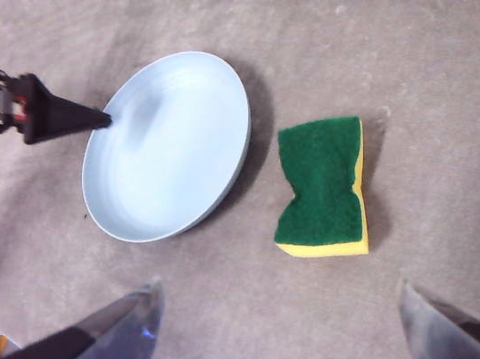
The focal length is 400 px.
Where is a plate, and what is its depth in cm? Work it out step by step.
Position in the image: (160, 168)
Edges: (120, 239), (215, 56)
Size in the image = √((215 - 120)² + (239 - 56)²) = 206 px
Actual size ≈ 20.0 cm
Depth = focal length × actual size / size in the image = 400 × 20.0 / 206 = 38.8 cm
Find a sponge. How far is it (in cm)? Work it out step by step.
Position in the image: (322, 223)
Edges: (315, 121), (322, 255)
Size in the image = √((322 - 315)² + (255 - 121)²) = 134 px
Actual size ≈ 10.4 cm
Depth = focal length × actual size / size in the image = 400 × 10.4 / 134 = 31.0 cm
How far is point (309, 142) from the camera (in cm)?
31.0
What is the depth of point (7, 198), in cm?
52.5
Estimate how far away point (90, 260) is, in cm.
42.6
